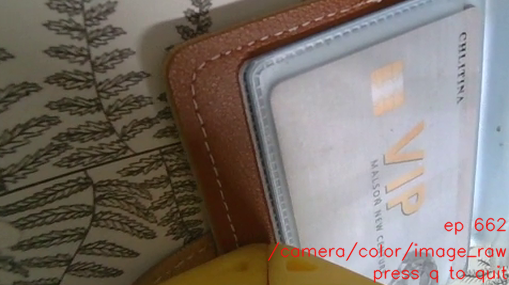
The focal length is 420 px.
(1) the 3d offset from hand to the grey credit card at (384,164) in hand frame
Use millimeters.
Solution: Looks like 28 mm to the right, 17 mm up and 14 mm forward.
